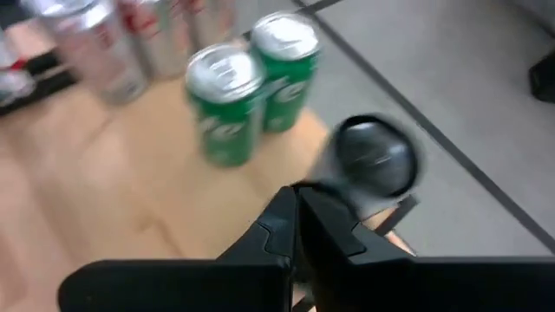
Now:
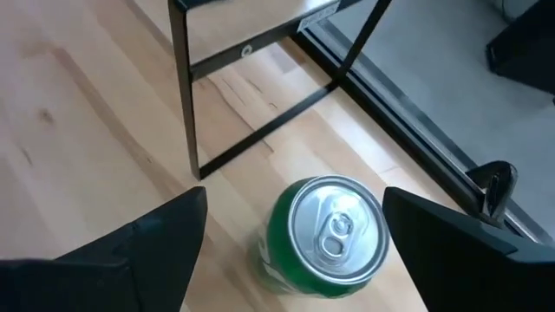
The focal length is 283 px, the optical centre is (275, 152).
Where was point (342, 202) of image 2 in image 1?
out of view
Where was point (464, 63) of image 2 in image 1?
[502, 90]
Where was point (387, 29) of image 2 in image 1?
[418, 60]
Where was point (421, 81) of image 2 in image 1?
[454, 113]
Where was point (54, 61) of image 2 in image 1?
[157, 234]
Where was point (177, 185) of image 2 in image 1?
out of view
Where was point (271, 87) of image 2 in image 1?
hidden
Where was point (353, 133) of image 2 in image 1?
hidden
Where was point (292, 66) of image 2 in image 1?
hidden
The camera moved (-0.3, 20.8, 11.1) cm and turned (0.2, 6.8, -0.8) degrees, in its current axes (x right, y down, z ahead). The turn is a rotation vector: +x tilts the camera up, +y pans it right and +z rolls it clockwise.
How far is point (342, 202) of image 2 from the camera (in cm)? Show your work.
Match in image 1: out of view, so can't triangulate
Estimated depth ≈ 14.4 cm
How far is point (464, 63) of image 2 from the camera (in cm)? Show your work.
Match in image 1: (502, 90)
Lens distortion: small
With the camera's turn undone = (502, 90) rotated by (-0.2, -6.8, 0.8) degrees = (452, 99)
Shift in y = 99 - 63 = 36 px
Pixels from centre = 99 - 152 = -53 px
Depth = (focal length * move down - pixels from centre * move ahead) / shift = (283 * 20.8 - (-53) * 11.1) / 36 = (5886.4 - (-588.3)) / 36 = 6474.7 / 36 = 179.9 cm
